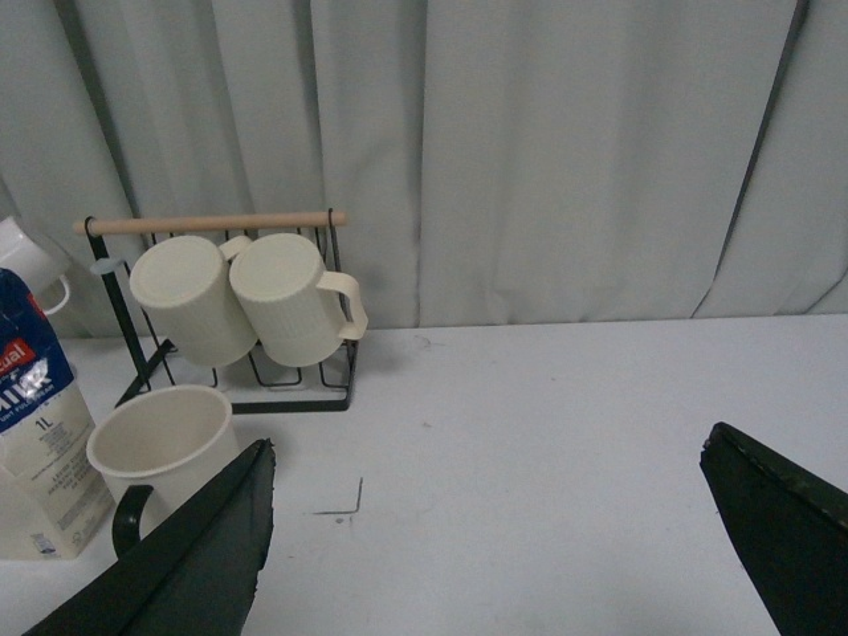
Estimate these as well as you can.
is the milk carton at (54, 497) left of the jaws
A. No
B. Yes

B.

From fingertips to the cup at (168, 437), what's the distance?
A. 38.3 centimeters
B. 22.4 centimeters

A.

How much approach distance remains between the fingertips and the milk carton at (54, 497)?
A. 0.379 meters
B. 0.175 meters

B.

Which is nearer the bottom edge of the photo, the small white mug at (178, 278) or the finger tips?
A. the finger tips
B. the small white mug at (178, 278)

A.

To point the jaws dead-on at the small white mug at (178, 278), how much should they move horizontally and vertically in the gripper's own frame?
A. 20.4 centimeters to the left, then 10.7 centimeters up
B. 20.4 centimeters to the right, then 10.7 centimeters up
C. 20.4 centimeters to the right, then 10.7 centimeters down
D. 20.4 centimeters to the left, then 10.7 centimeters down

D.

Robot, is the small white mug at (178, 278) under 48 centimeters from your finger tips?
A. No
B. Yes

B.

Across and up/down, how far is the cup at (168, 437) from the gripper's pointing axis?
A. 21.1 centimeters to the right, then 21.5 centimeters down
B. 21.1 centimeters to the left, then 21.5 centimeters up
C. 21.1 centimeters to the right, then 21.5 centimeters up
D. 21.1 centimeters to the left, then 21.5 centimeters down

D.

